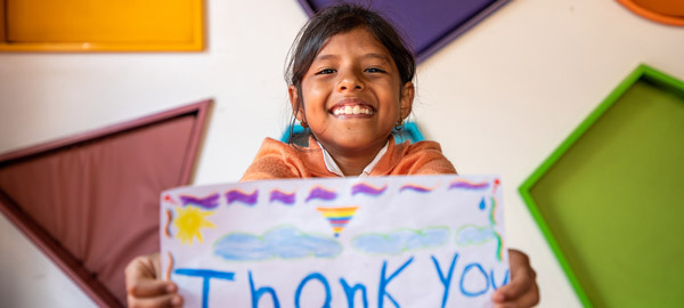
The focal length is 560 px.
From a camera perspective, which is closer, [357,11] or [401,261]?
[401,261]

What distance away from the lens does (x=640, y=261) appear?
146 cm

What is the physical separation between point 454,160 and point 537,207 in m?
0.25

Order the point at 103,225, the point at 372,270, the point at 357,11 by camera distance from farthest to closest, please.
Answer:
the point at 103,225
the point at 357,11
the point at 372,270

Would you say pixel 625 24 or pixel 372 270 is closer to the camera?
pixel 372 270

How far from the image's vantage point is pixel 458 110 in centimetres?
145

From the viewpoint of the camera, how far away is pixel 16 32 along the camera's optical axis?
1.44 metres

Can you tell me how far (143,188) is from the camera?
4.67ft

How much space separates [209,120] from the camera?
1441 millimetres

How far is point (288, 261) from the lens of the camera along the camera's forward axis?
543mm

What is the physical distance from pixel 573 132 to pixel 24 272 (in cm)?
143

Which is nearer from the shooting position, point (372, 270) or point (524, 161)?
point (372, 270)

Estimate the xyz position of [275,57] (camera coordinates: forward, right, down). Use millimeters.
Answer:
(1436, -170, -245)

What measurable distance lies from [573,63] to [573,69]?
0.6 inches

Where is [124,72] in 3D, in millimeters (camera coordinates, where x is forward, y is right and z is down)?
(1442, -555, -208)

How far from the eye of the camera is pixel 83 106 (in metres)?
1.44

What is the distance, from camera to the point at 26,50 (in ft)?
4.62

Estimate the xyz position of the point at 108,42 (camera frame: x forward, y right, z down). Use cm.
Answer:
(145, -60, -29)

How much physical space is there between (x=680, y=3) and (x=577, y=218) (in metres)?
0.62

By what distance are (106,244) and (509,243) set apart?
40.5 inches

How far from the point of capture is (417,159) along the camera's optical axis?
0.79 meters

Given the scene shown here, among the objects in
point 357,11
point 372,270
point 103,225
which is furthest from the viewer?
point 103,225

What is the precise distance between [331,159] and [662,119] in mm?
1095
